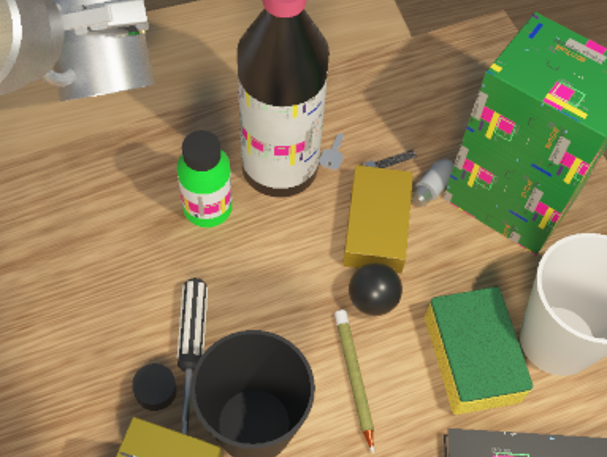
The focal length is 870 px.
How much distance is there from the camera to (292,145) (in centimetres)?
69.3

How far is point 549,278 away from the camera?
0.669 meters

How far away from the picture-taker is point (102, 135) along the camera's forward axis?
78.4cm

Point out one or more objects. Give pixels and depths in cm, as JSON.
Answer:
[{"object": "cup", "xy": [252, 394], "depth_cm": 66.3}, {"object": "sponge", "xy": [477, 351], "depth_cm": 65.4}, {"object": "plug", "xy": [433, 183], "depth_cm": 74.7}, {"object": "box", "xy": [541, 129], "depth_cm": 62.6}]

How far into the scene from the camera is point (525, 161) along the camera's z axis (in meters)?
0.660

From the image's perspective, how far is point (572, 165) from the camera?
633 millimetres

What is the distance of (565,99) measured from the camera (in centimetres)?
60.8

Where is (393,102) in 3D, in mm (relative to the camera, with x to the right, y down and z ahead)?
(83, -116, 814)

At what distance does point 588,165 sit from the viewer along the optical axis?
2.044ft

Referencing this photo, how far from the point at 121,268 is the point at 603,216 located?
41.4 cm

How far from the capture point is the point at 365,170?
2.443ft

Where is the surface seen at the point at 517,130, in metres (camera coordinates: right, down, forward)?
(0.155, -0.070, 0.642)
